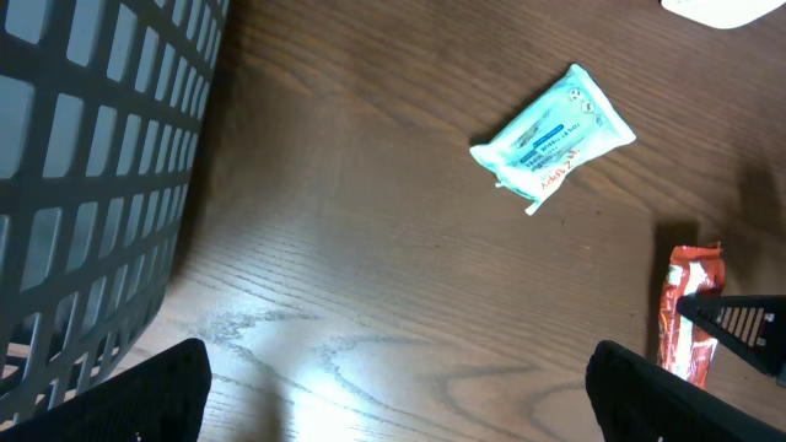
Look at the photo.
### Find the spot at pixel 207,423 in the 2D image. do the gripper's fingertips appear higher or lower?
In the 2D image, the gripper's fingertips appear higher than the spot at pixel 207,423.

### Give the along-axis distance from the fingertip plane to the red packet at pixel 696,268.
I'd say 9.5 inches.

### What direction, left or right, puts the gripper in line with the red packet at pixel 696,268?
I'm going with right.

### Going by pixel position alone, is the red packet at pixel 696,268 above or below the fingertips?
The red packet at pixel 696,268 appears above the fingertips in the photo.

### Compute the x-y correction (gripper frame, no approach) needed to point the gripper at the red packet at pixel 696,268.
Move the gripper 11.0 inches to the right and 5.0 inches down.

